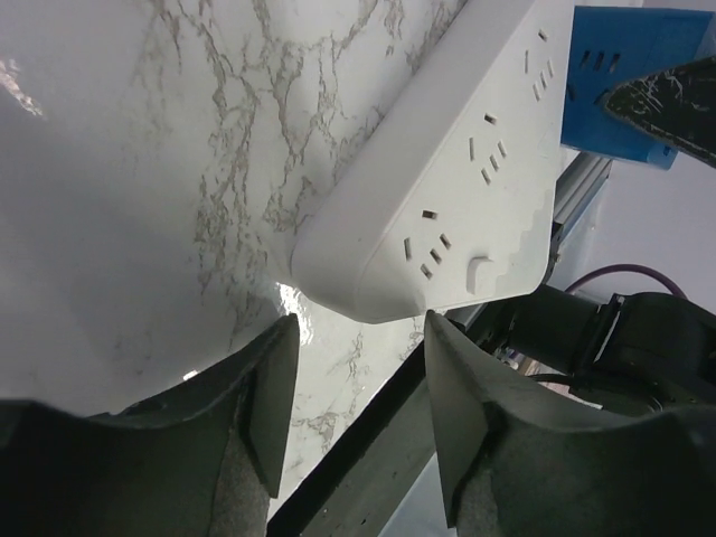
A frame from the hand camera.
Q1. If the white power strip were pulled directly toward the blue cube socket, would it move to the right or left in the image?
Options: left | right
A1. right

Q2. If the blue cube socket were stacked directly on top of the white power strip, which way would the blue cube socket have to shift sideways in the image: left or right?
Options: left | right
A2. left

